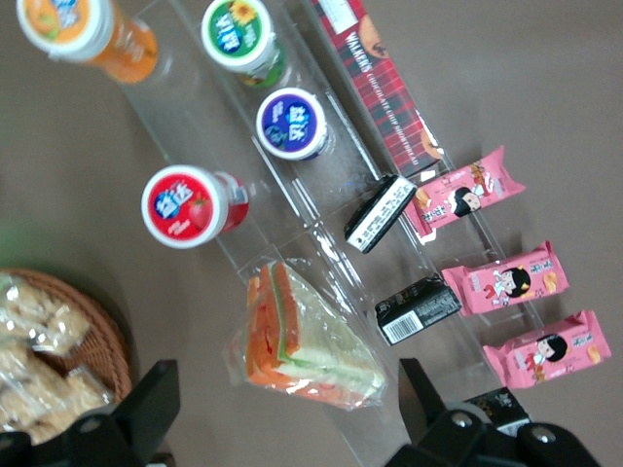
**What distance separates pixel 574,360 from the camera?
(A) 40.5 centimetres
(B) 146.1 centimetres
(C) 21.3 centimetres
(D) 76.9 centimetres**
A

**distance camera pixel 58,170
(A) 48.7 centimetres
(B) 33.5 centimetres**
A

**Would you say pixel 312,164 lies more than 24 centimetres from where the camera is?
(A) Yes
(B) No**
A

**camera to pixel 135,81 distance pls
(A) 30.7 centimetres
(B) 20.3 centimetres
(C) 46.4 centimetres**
A

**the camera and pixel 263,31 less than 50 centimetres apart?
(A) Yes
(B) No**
A

